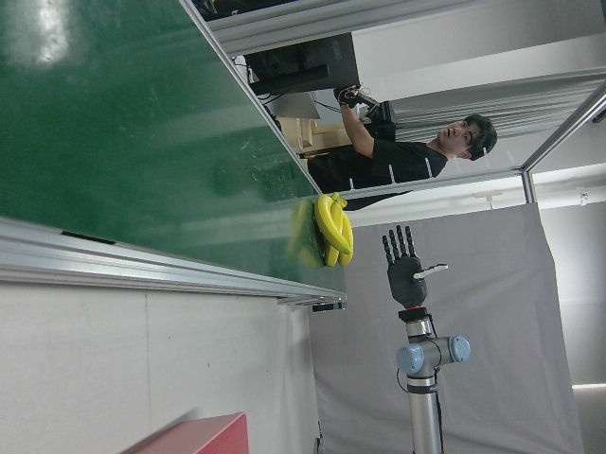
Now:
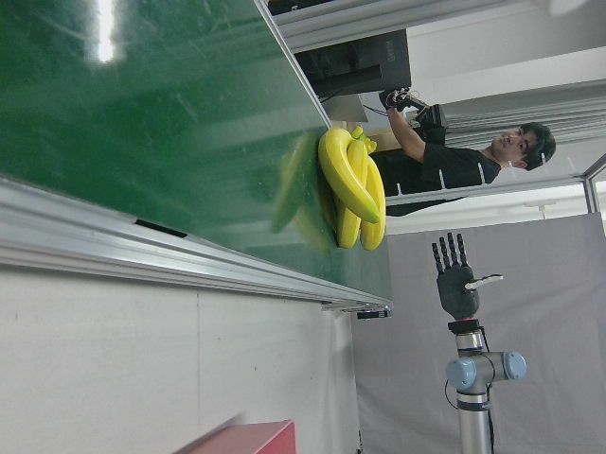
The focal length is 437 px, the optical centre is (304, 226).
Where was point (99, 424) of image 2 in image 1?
[46, 425]
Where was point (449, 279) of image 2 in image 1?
[398, 270]
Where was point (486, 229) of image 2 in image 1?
[433, 221]
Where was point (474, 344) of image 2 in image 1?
[423, 331]
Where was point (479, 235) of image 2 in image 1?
[427, 227]
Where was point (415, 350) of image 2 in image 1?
[369, 339]
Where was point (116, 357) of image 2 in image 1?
[62, 359]
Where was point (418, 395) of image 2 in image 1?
[374, 383]
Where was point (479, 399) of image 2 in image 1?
[427, 382]
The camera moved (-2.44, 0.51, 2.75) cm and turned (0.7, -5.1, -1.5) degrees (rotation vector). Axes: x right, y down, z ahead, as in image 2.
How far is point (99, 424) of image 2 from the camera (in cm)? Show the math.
In image 1: (46, 425)
Lens distortion: small
With the camera's turn undone = (46, 425) rotated by (-0.7, 5.1, 1.5) degrees = (90, 416)
Parallax in x = 90 - 99 = -9 px, too small to triangulate
Depth: about 44.0 cm
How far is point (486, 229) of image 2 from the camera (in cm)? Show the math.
In image 1: (433, 221)
Lens distortion: small
With the camera's turn undone = (433, 221) rotated by (-0.7, 5.1, 1.5) degrees = (477, 230)
Parallax in x = 477 - 486 = -9 px, too small to triangulate
Depth: about 167.2 cm
